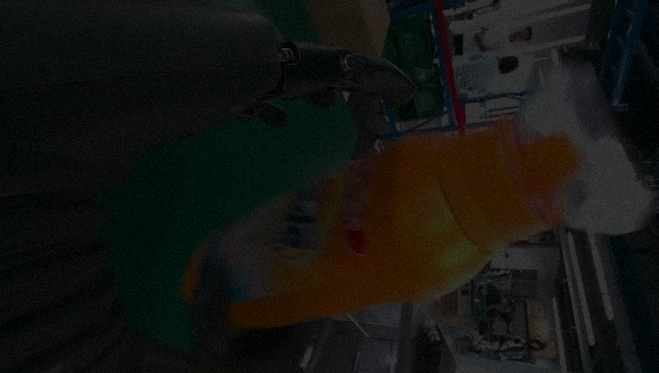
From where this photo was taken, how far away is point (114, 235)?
11.8 inches.
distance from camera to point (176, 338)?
13.8 inches.
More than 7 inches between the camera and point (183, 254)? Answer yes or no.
Yes.
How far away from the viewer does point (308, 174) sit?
25.3 inches.
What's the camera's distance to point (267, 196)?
20.3 inches.
